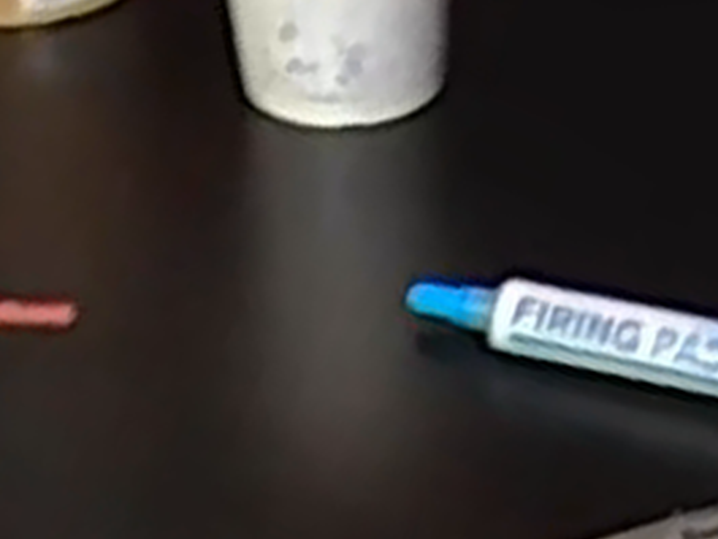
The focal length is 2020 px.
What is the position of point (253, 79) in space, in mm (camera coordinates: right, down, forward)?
(-29, -53, 567)

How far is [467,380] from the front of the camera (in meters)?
0.485

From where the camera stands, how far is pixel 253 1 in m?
0.549

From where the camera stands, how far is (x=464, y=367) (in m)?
0.484

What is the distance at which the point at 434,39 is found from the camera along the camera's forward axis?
1.812 feet

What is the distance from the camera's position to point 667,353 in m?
0.455

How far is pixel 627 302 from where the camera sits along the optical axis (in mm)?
455

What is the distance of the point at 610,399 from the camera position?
1.533ft

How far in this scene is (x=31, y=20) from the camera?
24.28 inches

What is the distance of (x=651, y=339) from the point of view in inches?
17.89
